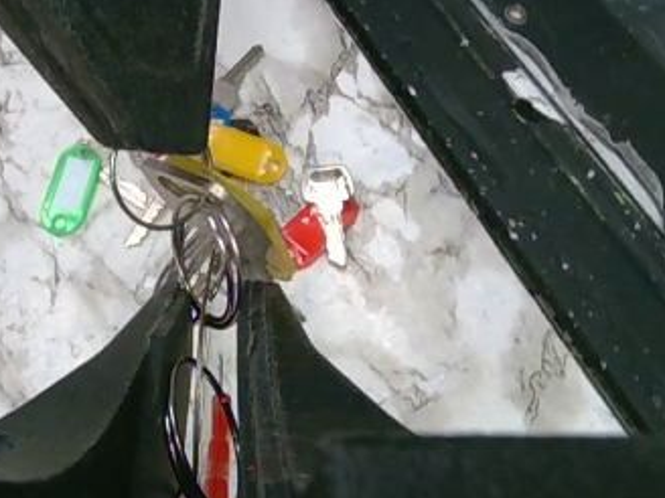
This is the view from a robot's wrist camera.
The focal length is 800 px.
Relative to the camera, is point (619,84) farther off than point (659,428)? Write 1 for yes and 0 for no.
1
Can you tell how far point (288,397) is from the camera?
Approximately 0.091 metres
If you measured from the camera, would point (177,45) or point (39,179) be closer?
Point (177,45)
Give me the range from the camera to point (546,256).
Approximately 0.375 metres
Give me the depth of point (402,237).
Approximately 0.376 metres
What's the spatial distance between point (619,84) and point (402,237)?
Approximately 0.144 metres
